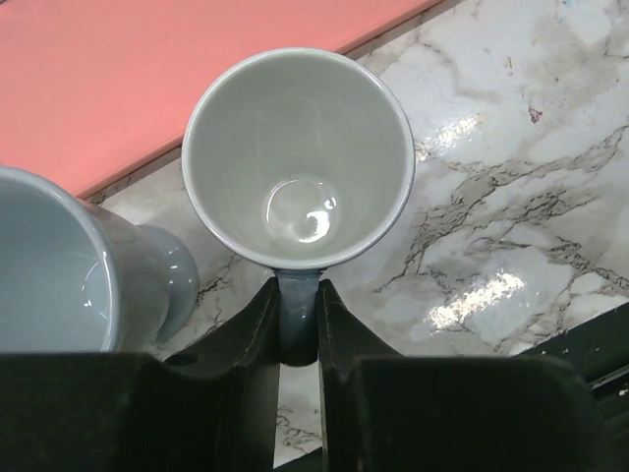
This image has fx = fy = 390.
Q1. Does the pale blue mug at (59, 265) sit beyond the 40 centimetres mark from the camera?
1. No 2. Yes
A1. 1. No

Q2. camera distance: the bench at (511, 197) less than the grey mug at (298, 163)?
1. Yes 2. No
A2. 2. No

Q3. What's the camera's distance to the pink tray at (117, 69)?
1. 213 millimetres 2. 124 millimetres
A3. 1. 213 millimetres

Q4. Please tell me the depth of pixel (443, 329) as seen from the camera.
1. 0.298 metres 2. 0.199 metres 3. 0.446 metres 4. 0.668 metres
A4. 2. 0.199 metres

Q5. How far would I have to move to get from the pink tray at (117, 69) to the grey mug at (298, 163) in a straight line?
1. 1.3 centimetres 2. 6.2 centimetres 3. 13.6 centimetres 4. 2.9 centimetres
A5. 3. 13.6 centimetres

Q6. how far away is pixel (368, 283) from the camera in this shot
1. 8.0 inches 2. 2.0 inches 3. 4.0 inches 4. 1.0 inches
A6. 1. 8.0 inches

